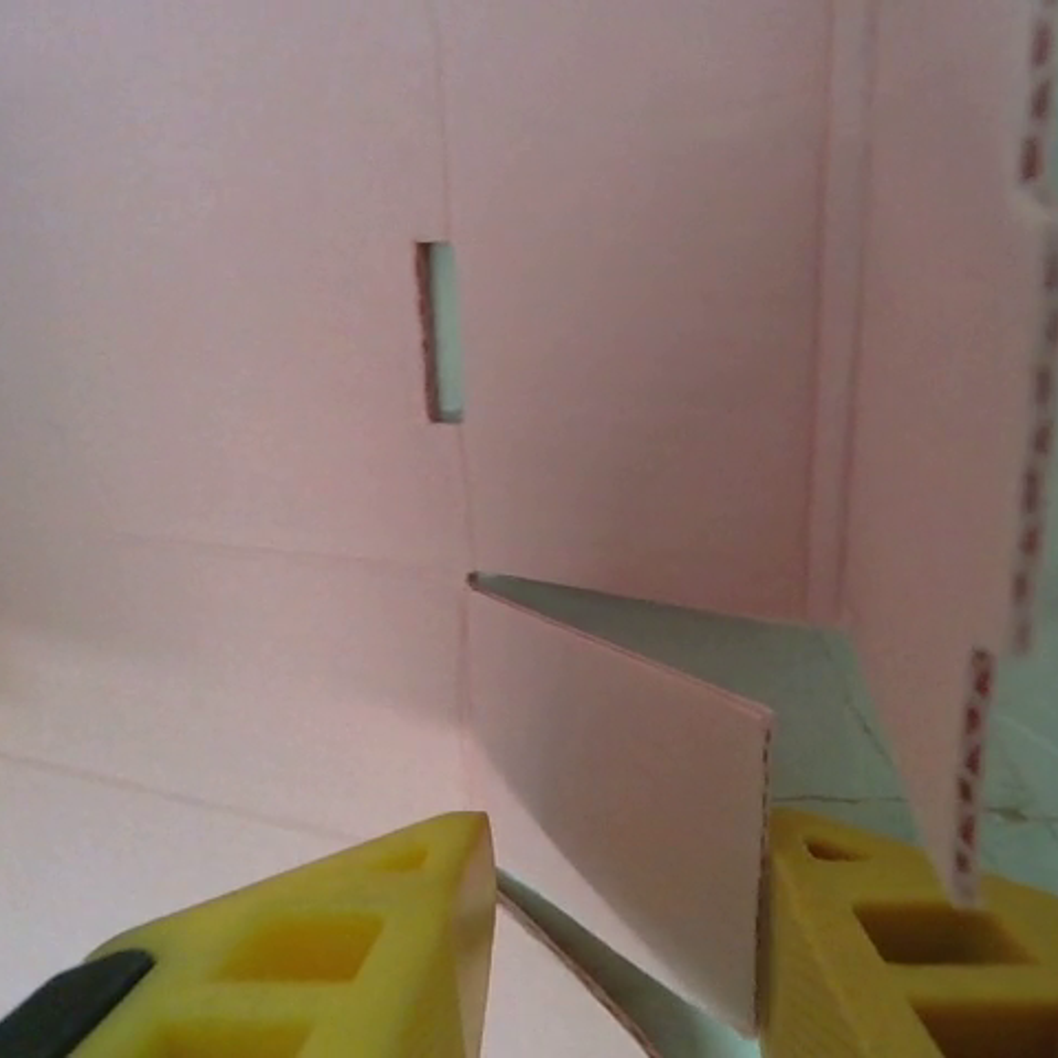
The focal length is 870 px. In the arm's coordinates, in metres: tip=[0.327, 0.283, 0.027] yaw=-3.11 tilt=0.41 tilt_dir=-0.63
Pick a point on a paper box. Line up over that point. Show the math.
Paper box: at (754, 236)
Where the gripper would land: (616, 854)
Error right in the image ≈ 0.013 m
Error up in the image ≈ 0.064 m
Image right, in the arm's axes = (cos(yaw), sin(yaw)) = (cos(-3.11), sin(-3.11)) = (-1.000, -0.032)
Image up, in the arm's axes = (-sin(yaw), cos(yaw)) = (0.032, -1.000)
Move = error right × image right + error up × image up = 0.013 × (-1.000, -0.032) + 0.064 × (0.032, -1.000) = (-0.011, -0.064) m
Target = tip + move = (0.327, 0.283) + (-0.011, -0.064) = (0.316, 0.219) m
Distance to move = √((-0.011)² + (-0.064)²) = 0.065 m
Already lined up (within 0.02 m)? 0.065 ≥ 0.02, so no
